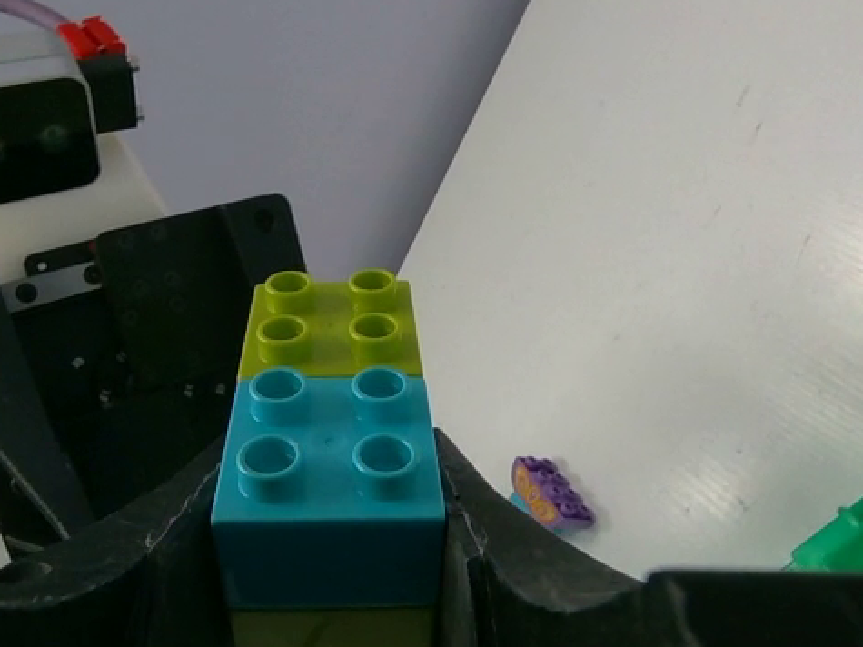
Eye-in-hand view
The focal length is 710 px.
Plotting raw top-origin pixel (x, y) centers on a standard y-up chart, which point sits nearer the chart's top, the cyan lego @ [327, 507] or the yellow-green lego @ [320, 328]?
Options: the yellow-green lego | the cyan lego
the cyan lego
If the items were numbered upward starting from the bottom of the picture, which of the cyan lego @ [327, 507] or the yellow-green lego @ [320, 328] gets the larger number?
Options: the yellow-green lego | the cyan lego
the yellow-green lego
